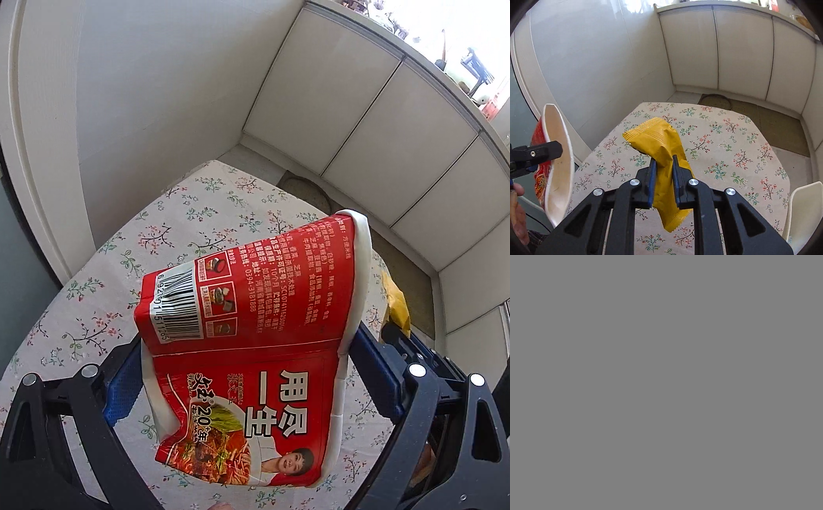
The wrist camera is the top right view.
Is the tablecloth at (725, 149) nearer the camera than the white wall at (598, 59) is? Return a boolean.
True

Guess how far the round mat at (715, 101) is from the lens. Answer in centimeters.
88.1 centimeters.

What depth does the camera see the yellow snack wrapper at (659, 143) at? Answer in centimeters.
11.3 centimeters.

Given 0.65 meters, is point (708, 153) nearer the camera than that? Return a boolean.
True

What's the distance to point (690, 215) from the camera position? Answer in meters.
0.197 meters.

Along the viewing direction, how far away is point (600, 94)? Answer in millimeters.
494 millimeters.

